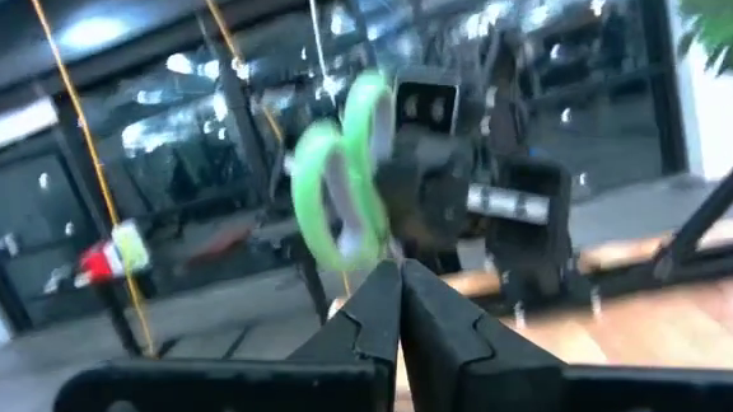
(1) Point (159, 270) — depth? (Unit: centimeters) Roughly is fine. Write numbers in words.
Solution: Two hundred centimetres.
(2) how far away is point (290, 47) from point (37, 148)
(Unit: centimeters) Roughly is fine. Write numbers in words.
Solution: Two hundred forty-two centimetres.
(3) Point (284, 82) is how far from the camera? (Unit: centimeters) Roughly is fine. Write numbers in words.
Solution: Three hundred three centimetres.
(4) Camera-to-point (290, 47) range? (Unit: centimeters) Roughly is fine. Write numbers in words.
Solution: Three hundred thirteen centimetres.
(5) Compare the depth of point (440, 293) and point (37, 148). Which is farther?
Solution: Point (37, 148).
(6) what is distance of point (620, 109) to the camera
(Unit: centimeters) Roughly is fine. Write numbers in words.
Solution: Three hundred thirteen centimetres.
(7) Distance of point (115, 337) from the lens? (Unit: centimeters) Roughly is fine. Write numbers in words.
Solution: Three hundred thirty-two centimetres.
